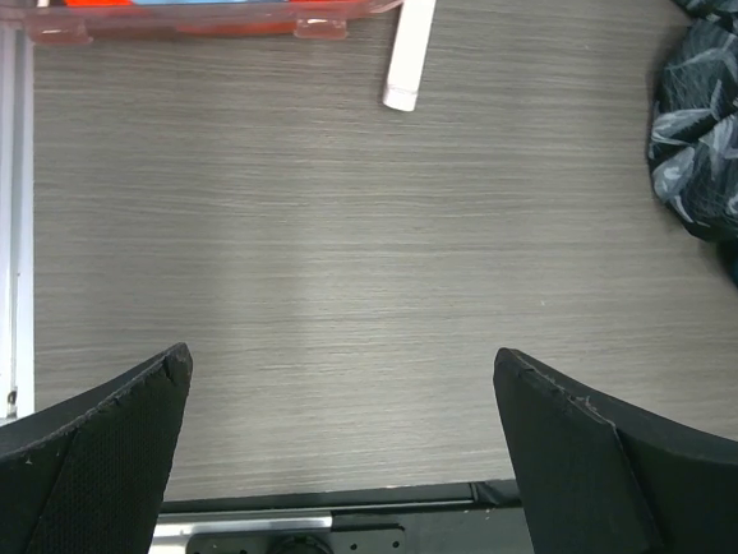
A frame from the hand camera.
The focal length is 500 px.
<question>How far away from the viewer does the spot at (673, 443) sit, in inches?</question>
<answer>Roughly 2.9 inches.</answer>
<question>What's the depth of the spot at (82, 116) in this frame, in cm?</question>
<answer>Roughly 43.5 centimeters.</answer>
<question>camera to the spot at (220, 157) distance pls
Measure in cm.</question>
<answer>Roughly 45.5 centimeters.</answer>
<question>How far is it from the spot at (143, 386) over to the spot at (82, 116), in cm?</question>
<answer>Roughly 41.6 centimeters.</answer>
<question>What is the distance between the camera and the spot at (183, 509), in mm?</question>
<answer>Roughly 439 millimeters.</answer>
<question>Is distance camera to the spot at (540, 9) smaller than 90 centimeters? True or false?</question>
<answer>True.</answer>
